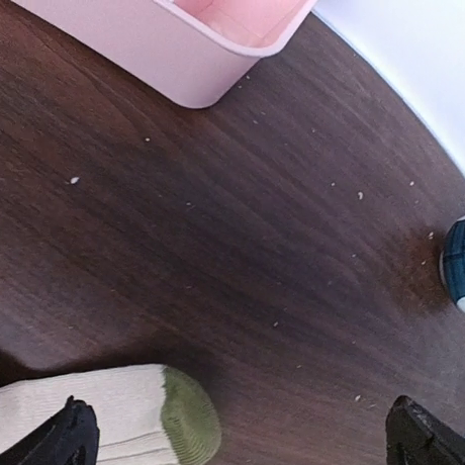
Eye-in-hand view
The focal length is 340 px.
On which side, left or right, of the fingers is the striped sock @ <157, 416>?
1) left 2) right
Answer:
1
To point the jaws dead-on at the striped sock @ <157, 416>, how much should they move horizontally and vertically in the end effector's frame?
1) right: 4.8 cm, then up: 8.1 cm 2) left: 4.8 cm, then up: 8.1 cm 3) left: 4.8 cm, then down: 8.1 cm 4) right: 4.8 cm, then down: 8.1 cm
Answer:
3
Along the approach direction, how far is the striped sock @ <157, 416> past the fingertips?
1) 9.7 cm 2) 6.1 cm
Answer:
2
